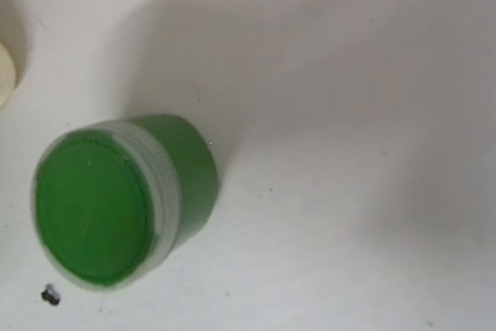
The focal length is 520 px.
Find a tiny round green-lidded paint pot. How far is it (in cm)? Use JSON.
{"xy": [127, 177], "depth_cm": 10.5}
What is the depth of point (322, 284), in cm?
12.2
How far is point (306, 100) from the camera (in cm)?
12.0
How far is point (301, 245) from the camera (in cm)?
12.3
